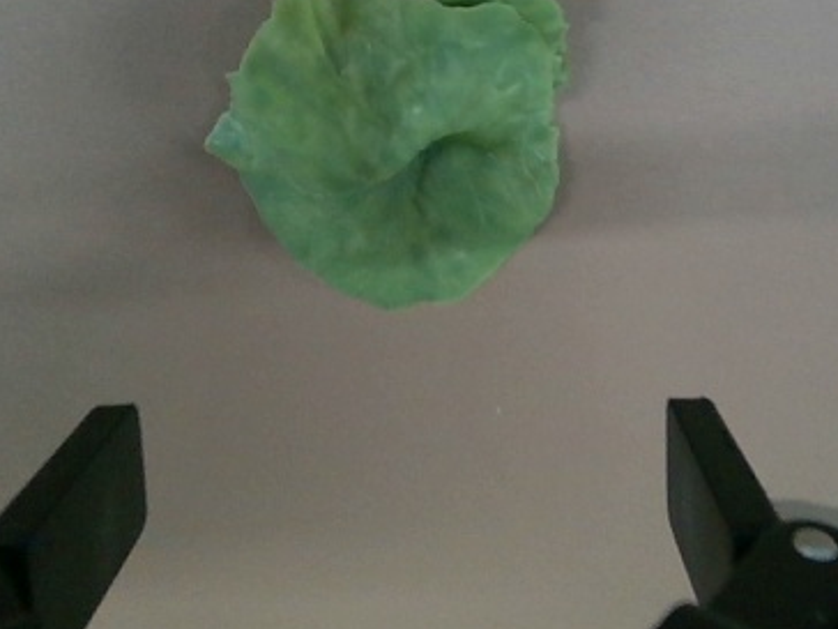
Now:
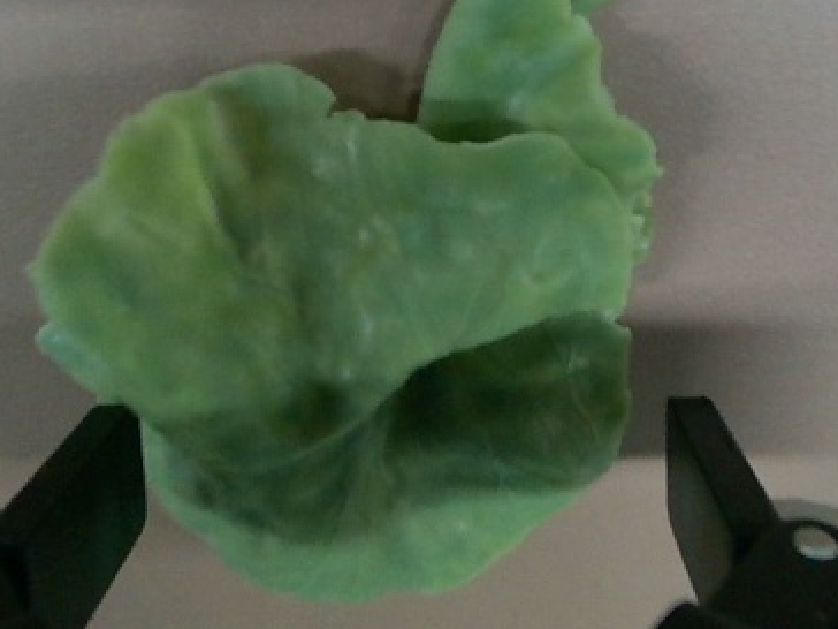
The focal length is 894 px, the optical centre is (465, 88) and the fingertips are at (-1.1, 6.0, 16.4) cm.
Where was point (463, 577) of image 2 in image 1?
[462, 291]
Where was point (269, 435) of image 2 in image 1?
[352, 172]
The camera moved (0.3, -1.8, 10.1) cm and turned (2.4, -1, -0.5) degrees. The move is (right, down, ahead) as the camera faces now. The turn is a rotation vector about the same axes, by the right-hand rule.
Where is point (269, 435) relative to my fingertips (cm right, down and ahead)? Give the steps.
Same point in image 1: (352, 172)
Lens distortion: small
Without the rotation = (352, 172) rotated by (-2.4, 1, 0.5) degrees = (366, 209)
Shift in y = 209 - 435 = -226 px
Pixels from centre = 209 - 88 = 121 px
Depth = (focal length * move down - pixels from centre * move ahead) / shift = (894 * (-1.8) - 121 * 10.1) / (-226) = (-1609.2 - 1222.1) / (-226) = -2831.3 / (-226) = 12.5 cm
Right of the camera = (x - centre x) * depth / focal length = (269 - 465) * 12.5 / 894 = -2.7 cm
Down from the camera = (y - centre y) * depth / focal length = (435 - 88) * 12.5 / 894 = 4.9 cm
From the fingertips = (right, down, depth) - fingertips = (-2.7, 4.9, 12.5) - (-1.1, 6.0, 16.4) = (-1.6, -1.1, -3.9) cm
Is that point where the fingertips would close? maybe
